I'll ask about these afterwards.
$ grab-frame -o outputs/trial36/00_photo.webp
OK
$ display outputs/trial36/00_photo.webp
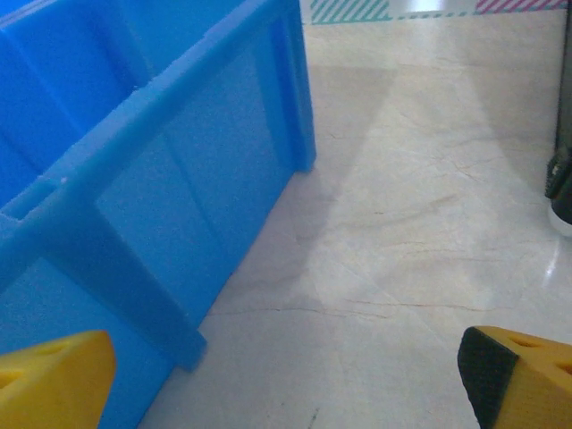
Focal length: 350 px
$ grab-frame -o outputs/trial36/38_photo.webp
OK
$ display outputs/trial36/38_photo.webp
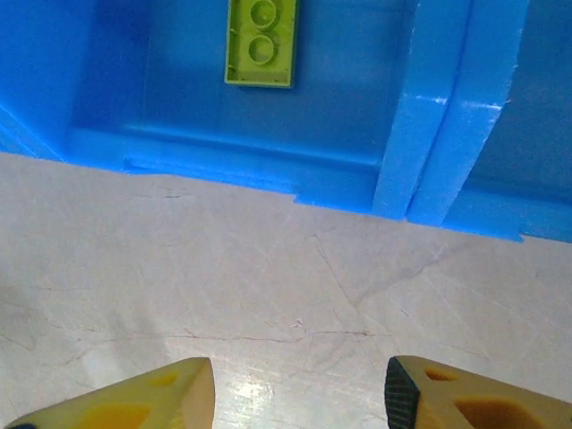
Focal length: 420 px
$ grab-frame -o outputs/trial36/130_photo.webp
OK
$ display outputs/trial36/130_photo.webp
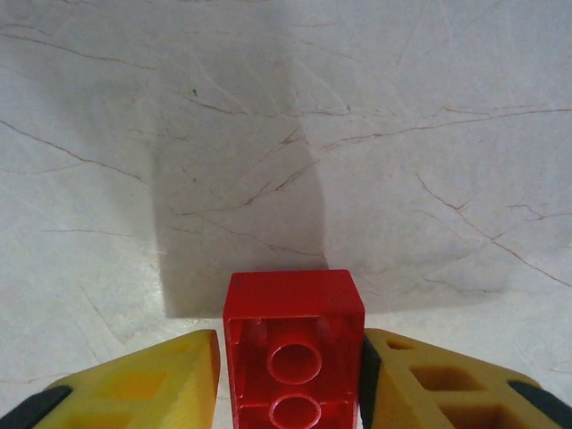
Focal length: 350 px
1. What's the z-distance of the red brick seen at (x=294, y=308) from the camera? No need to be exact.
8 cm.
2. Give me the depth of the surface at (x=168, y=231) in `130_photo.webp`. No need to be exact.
9 cm.
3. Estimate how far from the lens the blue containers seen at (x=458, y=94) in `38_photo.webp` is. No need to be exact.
9 cm.
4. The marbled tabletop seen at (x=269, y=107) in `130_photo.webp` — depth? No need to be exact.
8 cm.
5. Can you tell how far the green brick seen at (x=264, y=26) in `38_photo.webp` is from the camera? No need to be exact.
19 cm.
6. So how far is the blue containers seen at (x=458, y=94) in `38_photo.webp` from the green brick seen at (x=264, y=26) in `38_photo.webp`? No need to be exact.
13 cm.
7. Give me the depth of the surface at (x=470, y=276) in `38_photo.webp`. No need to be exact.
20 cm.
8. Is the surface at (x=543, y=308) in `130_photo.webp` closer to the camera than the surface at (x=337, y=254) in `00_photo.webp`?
Yes.
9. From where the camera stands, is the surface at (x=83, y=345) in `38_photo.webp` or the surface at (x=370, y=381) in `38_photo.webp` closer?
The surface at (x=370, y=381) in `38_photo.webp`.
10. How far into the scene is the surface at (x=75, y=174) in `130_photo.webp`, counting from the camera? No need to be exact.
9 cm.
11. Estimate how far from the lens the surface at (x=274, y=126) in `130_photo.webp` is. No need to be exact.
9 cm.
